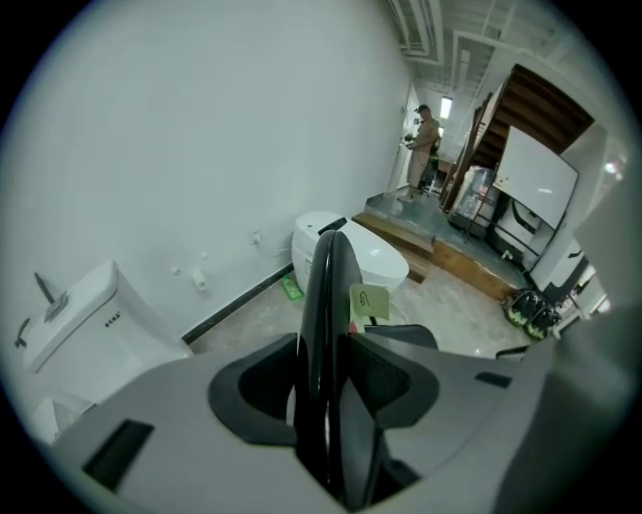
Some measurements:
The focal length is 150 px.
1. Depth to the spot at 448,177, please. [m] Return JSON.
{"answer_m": 3.599}
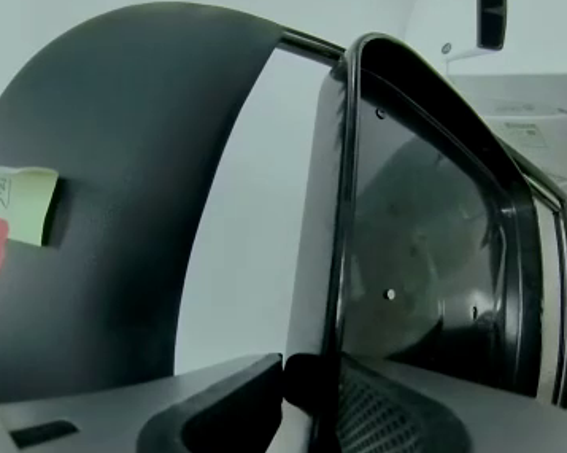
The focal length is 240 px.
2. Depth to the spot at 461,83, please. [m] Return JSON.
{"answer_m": 0.329}
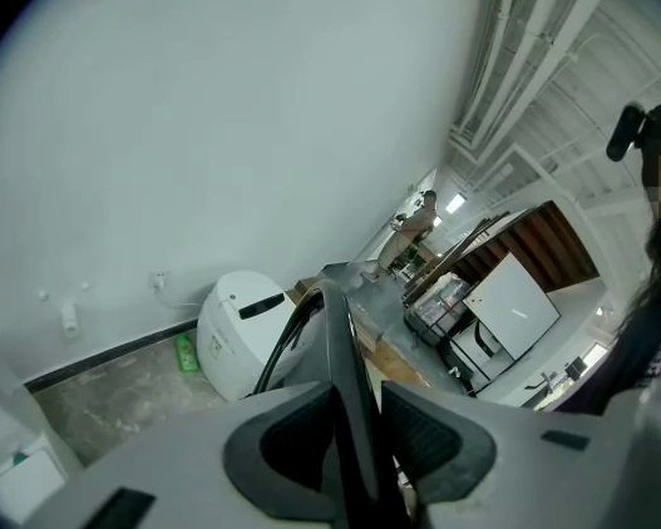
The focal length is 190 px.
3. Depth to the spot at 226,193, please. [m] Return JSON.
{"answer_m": 0.674}
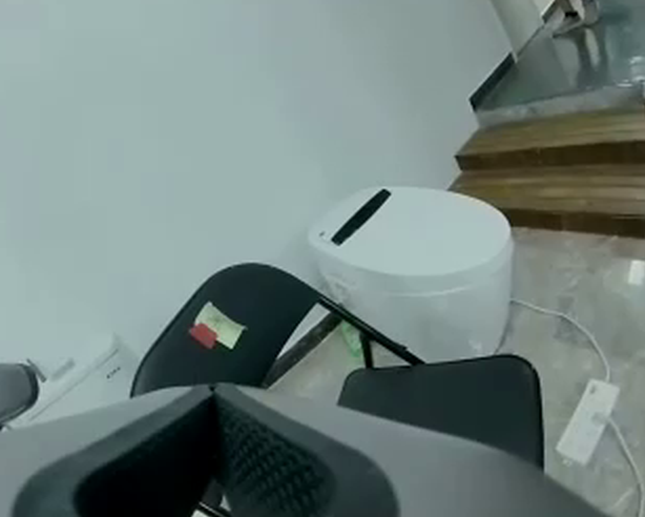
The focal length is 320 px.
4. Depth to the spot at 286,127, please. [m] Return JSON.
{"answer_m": 1.270}
